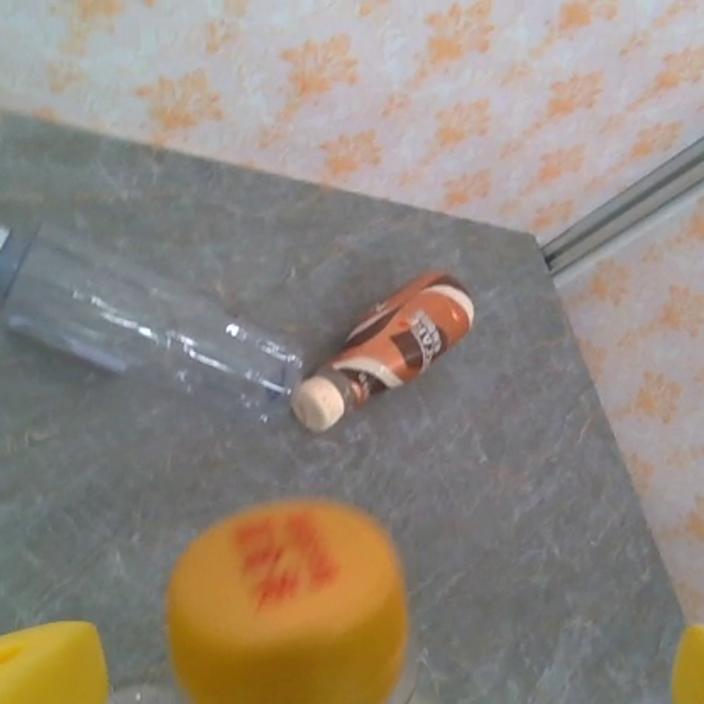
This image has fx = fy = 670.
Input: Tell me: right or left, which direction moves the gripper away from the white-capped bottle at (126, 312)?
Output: Right.
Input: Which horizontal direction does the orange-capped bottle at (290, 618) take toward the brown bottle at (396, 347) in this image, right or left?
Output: Right.
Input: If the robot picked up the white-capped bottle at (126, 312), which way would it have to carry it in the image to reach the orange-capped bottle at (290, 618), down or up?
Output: Down.
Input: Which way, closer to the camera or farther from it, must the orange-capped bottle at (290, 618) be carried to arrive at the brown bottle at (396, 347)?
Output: Farther.
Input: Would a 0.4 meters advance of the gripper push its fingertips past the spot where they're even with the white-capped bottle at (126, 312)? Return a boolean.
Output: True
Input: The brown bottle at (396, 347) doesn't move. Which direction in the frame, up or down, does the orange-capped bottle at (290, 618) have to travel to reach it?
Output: Up.
